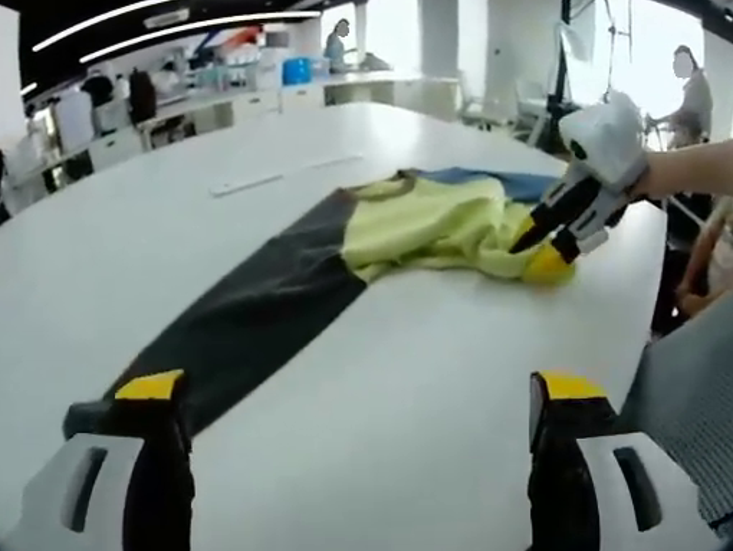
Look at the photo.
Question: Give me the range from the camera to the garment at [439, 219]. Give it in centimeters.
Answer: approximately 31.9 centimeters

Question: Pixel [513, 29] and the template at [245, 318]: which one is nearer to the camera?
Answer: the template at [245, 318]

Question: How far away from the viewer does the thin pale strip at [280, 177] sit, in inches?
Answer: approximately 19.5 inches

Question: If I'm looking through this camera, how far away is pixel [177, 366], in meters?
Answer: approximately 0.209 meters

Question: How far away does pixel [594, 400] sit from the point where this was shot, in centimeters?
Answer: approximately 7.2 centimeters

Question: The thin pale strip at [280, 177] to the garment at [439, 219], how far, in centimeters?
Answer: approximately 30.7 centimeters

